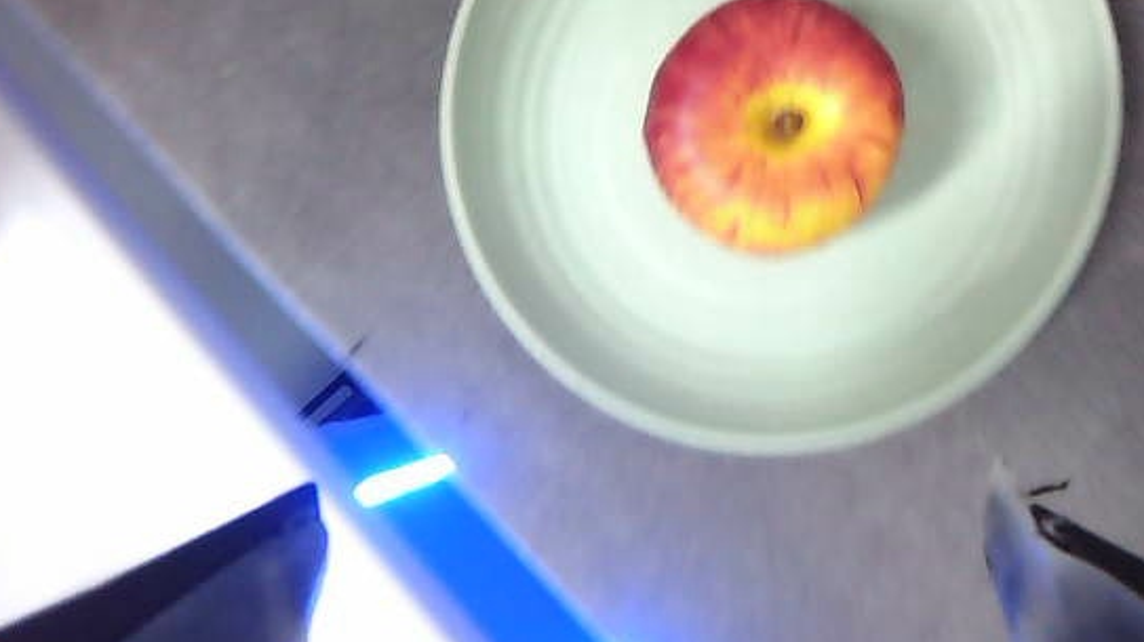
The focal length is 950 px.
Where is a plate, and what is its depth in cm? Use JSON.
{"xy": [607, 308], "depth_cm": 31.3}
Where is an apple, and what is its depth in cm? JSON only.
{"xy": [774, 121], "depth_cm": 24.1}
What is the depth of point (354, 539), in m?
0.348
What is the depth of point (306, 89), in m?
0.331
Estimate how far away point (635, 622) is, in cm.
33.2
